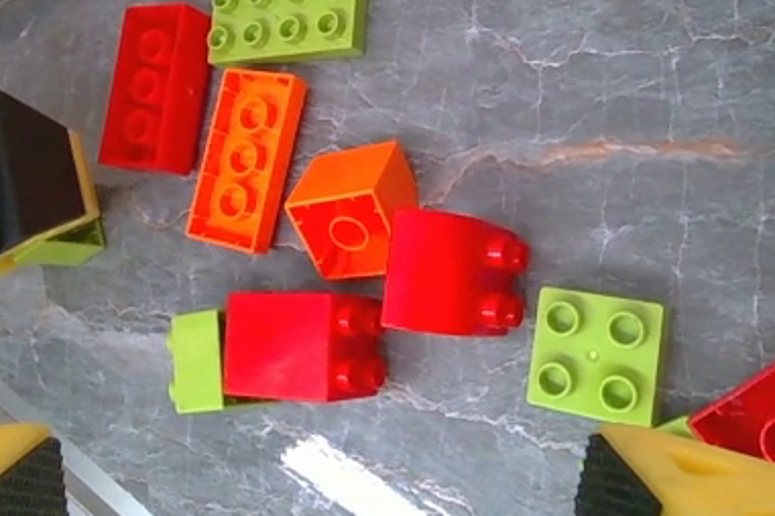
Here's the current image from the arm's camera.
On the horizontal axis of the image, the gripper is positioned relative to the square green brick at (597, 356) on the left.
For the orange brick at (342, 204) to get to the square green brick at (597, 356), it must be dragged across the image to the right.
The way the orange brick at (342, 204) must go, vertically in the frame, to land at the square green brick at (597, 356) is down.
